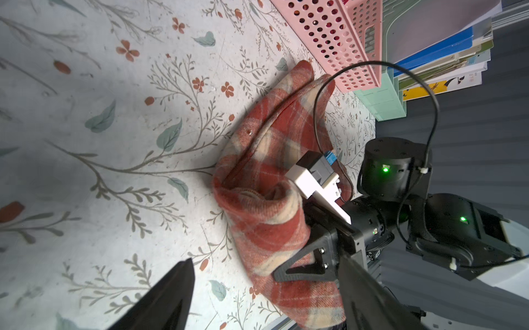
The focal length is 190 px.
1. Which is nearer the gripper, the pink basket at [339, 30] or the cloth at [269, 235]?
cloth
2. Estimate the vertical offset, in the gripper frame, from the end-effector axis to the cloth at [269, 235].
1.7 inches down
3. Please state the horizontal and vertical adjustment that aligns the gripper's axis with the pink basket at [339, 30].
4.7 inches to the right; 5.3 inches up
